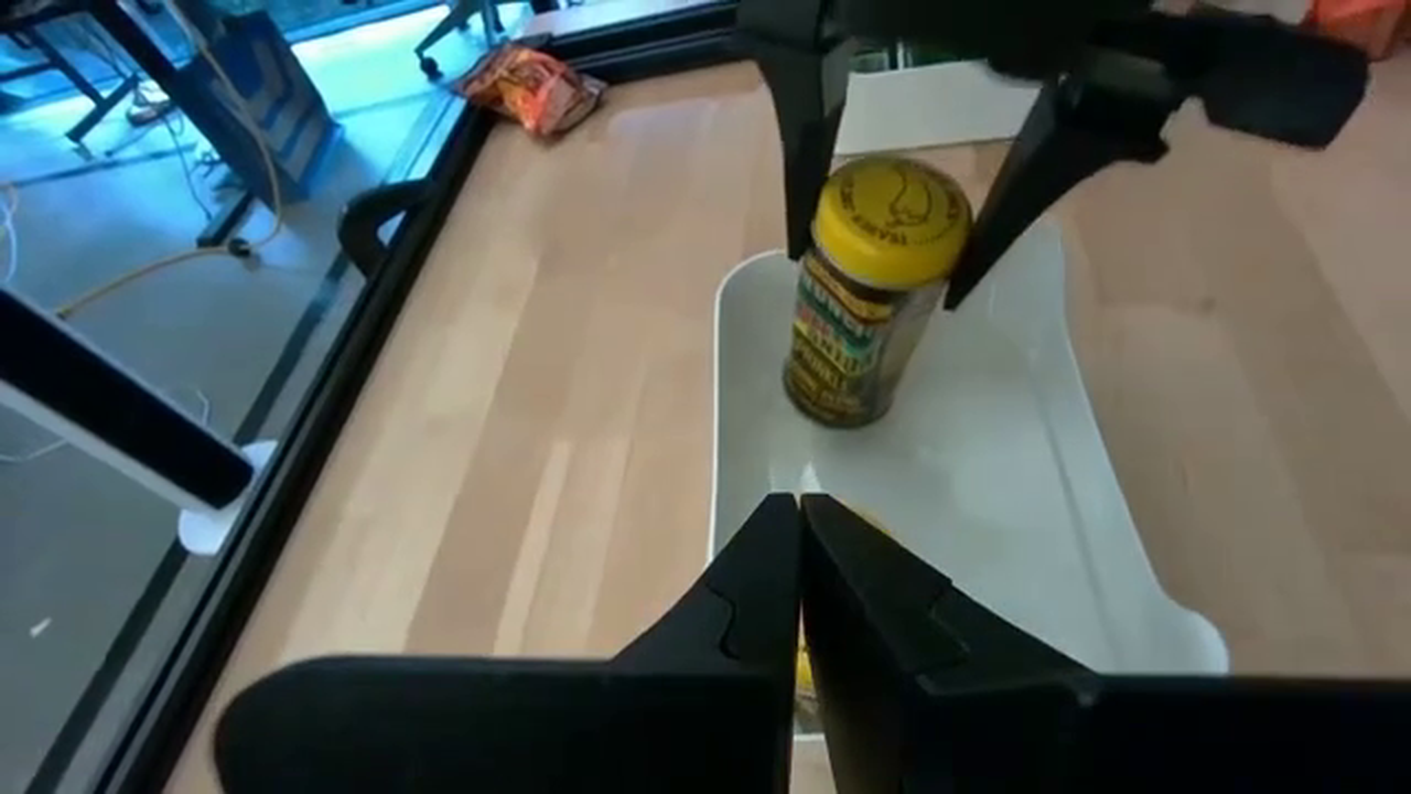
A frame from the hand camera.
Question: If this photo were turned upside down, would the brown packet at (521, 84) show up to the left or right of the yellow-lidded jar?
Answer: right

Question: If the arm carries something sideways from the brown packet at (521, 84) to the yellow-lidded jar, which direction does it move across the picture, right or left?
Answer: right

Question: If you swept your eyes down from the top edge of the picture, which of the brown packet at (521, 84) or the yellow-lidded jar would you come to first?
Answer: the brown packet

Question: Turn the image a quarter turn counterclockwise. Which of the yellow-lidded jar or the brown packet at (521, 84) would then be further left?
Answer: the brown packet

